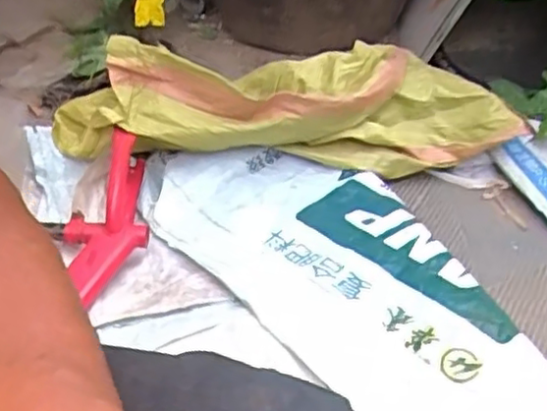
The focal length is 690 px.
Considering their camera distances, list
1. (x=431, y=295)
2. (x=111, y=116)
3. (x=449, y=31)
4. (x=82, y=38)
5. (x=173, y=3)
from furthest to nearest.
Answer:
(x=173, y=3) > (x=82, y=38) > (x=449, y=31) > (x=111, y=116) > (x=431, y=295)

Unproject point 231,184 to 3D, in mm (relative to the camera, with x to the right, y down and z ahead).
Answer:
(-65, -32, 1053)

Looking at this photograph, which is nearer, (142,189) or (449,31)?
(142,189)

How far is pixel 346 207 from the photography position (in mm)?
1031

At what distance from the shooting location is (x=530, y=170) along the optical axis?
1.055 metres

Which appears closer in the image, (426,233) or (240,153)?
(426,233)

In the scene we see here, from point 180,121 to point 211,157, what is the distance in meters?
0.081

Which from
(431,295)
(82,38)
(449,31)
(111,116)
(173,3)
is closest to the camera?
(431,295)

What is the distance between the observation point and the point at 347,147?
106.1 cm

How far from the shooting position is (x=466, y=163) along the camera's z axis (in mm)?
1064

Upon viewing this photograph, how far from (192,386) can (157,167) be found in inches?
35.13

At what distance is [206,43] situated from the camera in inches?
59.37

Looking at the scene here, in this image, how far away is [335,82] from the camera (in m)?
0.999

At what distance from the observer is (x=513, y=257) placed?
0.931 m

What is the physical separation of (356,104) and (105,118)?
14.81 inches

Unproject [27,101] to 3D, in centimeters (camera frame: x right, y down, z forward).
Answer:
(-46.3, -19.5, 127.6)

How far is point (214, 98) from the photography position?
3.223ft

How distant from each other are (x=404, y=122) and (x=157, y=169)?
404mm

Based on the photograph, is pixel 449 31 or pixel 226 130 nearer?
pixel 226 130

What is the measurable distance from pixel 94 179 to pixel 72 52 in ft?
1.287

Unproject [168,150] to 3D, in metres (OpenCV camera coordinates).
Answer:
(-0.166, -0.086, 1.080)

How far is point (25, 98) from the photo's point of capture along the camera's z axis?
128.3 centimetres

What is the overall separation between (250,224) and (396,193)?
0.760ft
